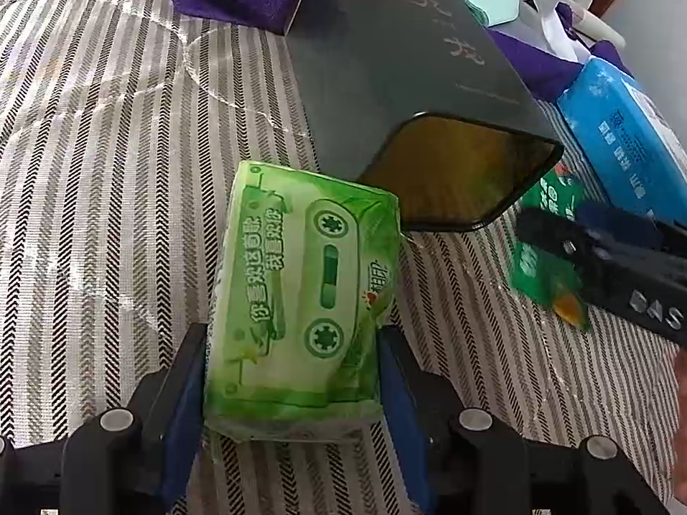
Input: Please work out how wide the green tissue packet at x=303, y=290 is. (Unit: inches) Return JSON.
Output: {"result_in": 2}
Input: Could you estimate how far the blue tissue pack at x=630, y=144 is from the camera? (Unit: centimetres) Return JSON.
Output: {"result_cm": 24}
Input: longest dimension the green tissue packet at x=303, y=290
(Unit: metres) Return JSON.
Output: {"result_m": 0.07}
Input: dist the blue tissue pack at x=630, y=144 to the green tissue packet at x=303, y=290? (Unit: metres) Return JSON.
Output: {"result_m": 0.27}
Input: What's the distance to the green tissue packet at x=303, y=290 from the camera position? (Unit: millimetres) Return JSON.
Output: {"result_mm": 110}
